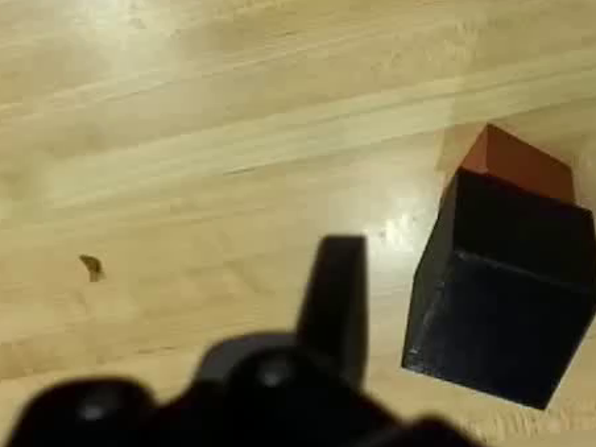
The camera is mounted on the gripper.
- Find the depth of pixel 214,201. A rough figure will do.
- About 21 inches
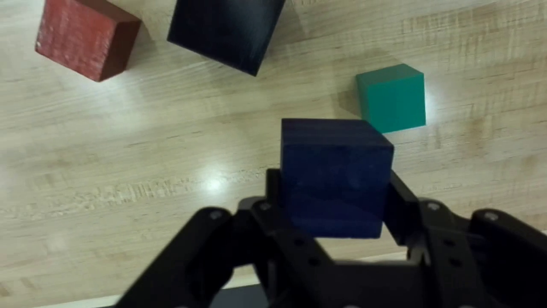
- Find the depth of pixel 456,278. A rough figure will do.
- About 3 inches
